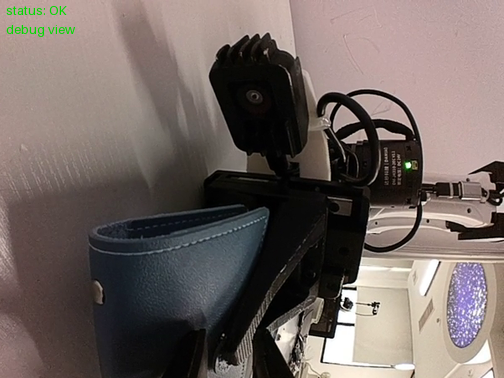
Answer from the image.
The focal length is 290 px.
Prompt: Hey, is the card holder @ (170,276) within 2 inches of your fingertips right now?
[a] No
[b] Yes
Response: [b]

